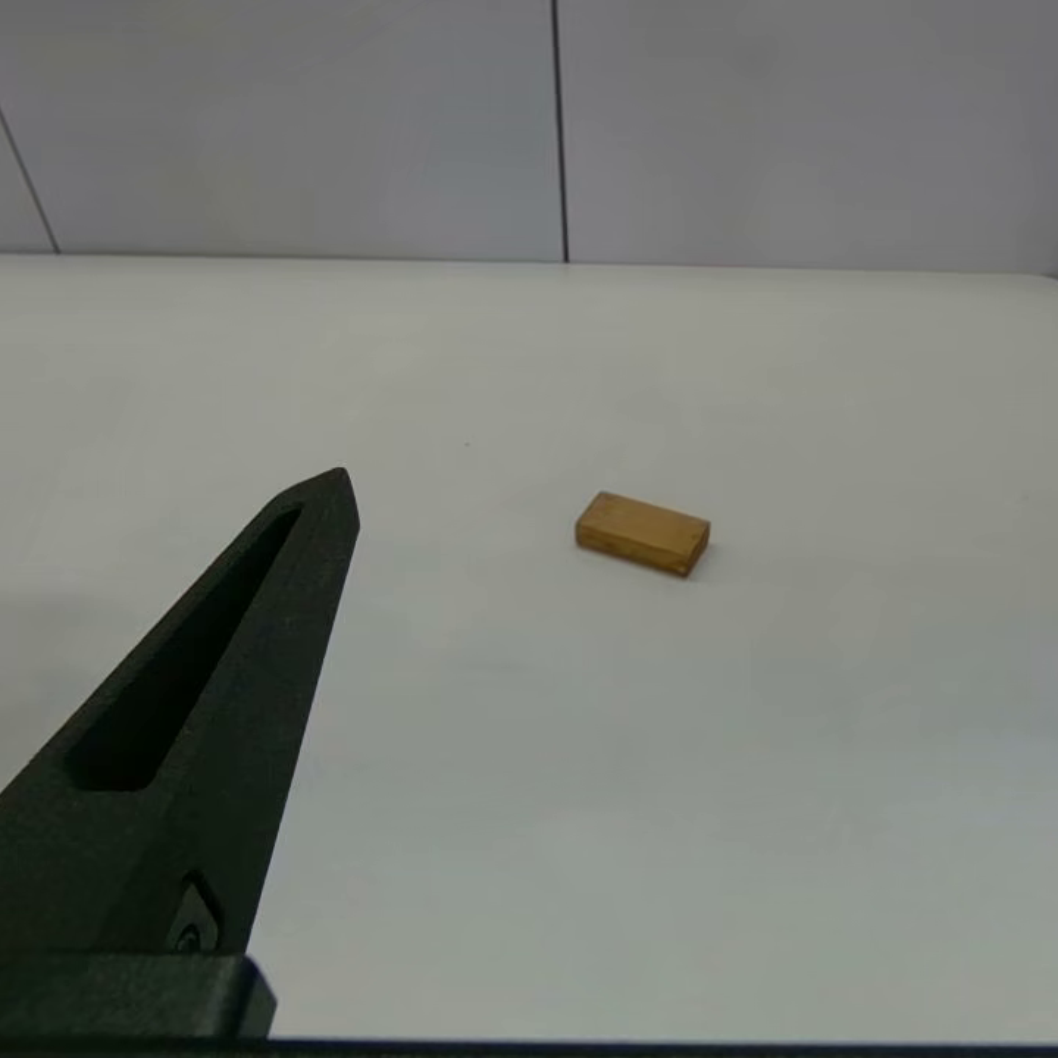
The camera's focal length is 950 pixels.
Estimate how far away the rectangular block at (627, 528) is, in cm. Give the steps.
Physical size: about 6.2 cm
Endpoints: (581, 515), (705, 552)
Size in the image = sqrt((705 - 581)^2 + (552 - 515)^2) = 129 px
Depth = focal length * physical size / size in the image = 950 * 6.2 / 129 = 45.7 cm
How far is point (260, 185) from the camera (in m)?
0.683
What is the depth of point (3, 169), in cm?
68.6
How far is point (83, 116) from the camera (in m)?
0.658
